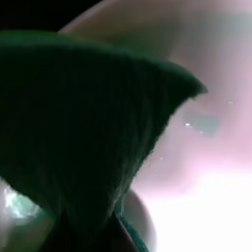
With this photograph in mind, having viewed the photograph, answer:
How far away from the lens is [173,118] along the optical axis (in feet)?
0.354

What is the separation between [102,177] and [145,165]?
0.030 metres

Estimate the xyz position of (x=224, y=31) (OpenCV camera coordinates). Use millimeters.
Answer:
(34, -33, 103)

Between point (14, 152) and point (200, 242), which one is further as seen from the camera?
point (200, 242)

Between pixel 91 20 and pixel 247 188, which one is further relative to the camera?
pixel 247 188

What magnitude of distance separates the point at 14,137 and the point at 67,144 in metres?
0.019

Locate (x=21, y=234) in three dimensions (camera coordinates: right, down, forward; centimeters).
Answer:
(-4.0, 4.2, 10.5)

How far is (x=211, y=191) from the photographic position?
0.122 meters

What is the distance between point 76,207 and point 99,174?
12 mm

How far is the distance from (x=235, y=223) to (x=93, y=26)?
0.102 m

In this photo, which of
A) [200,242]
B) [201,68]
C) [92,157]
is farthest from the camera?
[200,242]

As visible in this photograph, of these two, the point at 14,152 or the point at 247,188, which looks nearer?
the point at 14,152

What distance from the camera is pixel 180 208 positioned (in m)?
0.122

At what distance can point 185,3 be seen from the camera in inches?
3.78

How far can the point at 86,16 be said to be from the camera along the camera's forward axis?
0.288 feet

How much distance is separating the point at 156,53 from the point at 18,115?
51 millimetres

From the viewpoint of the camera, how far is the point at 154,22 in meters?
0.096

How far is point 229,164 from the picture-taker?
0.393 ft

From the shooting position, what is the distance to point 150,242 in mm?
123

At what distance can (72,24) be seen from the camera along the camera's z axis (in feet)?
0.287

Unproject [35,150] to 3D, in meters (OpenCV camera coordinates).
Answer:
(-0.029, 0.008, 0.087)

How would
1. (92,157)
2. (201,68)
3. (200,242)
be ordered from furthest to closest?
(200,242), (201,68), (92,157)
